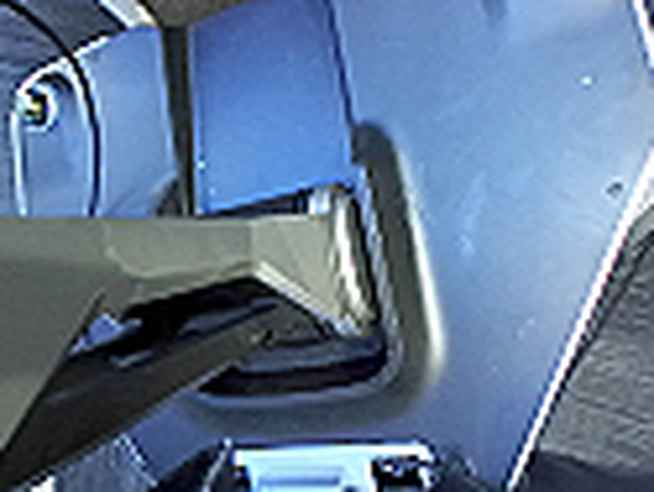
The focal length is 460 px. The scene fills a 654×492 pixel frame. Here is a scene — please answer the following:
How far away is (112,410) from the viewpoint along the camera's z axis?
0.511 ft

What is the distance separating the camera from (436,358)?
1.315ft

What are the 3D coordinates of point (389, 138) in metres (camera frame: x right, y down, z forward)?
(0.057, -0.098, 0.423)

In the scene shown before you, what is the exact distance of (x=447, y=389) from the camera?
396 mm

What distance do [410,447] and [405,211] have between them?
205mm

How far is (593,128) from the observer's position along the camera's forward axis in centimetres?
37.8

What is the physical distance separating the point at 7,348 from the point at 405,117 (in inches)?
14.65

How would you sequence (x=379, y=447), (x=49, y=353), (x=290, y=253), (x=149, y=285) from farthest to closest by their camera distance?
(x=379, y=447) → (x=290, y=253) → (x=149, y=285) → (x=49, y=353)

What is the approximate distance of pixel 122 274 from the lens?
0.157 m

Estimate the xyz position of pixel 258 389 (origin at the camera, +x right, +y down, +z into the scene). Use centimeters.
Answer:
(-6.5, 13.7, 42.9)

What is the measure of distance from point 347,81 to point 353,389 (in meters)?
0.286

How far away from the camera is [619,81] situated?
375mm

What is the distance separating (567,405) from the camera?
0.635 metres

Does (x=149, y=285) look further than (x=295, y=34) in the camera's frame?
No

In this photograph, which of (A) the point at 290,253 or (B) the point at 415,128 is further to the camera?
(B) the point at 415,128

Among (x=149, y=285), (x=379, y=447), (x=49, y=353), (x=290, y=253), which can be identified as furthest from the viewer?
(x=379, y=447)

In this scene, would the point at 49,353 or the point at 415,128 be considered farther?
the point at 415,128

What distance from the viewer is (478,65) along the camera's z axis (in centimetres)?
40.7

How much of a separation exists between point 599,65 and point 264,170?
311 mm

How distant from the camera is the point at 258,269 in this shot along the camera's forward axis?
0.259 meters

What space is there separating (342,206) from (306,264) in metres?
0.074

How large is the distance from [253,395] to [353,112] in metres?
0.282

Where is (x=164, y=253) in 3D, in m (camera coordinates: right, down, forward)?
(-0.066, 0.003, 0.182)
